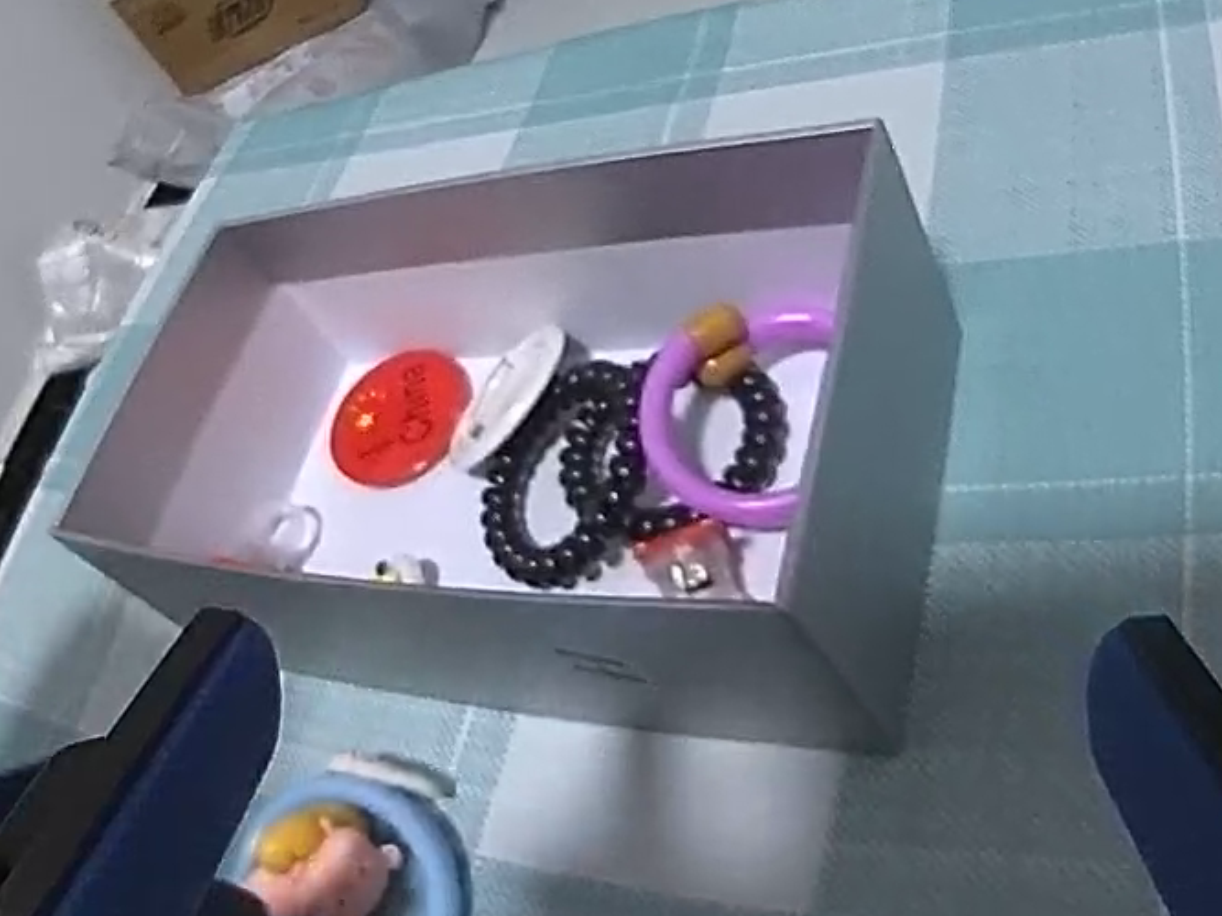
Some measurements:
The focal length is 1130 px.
Would taping a card over the right half of the image leave the red badge located at (391, 427) mostly uncovered?
Answer:
Yes
Is the claim 'the red badge located at (391, 427) is not on the right side of the photo' correct?
Answer:
Yes
